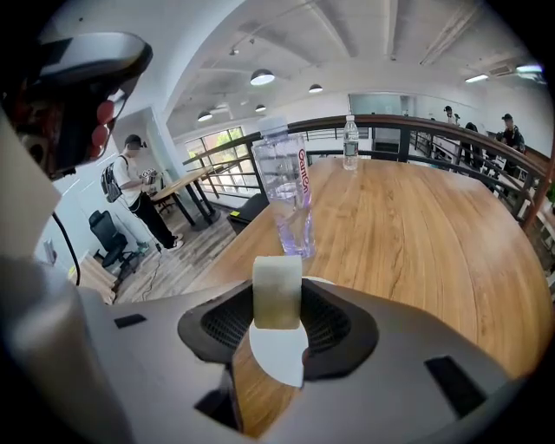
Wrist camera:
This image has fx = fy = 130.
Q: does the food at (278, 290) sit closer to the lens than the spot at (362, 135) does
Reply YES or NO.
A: YES
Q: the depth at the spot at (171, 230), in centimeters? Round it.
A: The z-distance from the camera to the spot at (171, 230) is 214 centimeters.
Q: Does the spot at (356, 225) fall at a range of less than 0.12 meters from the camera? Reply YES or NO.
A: NO
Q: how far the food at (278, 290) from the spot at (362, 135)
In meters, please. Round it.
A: The distance separating the food at (278, 290) and the spot at (362, 135) is roughly 6.57 meters.
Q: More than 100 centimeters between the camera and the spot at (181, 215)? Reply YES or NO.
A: YES
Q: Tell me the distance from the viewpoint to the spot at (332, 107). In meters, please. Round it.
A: The spot at (332, 107) sits 4.31 meters from the camera.
